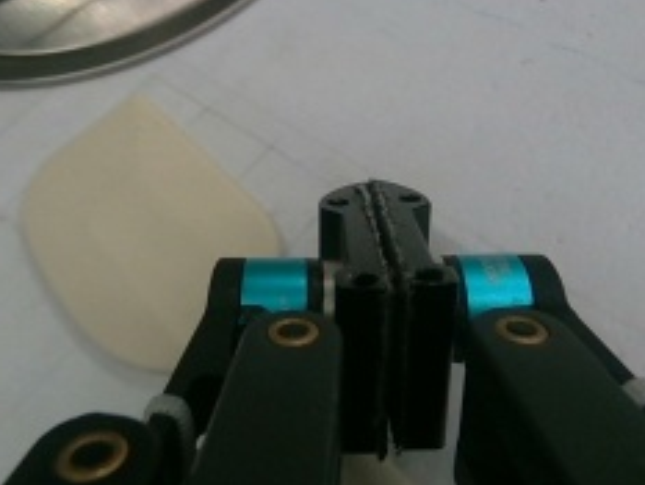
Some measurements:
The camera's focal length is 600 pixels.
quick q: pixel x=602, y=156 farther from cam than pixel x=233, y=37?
No.
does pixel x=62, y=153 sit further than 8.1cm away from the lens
Yes.
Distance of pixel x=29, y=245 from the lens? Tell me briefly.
Estimated at 12.2cm.
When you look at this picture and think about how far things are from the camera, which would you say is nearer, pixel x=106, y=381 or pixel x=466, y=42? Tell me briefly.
Pixel x=106, y=381 is in front.
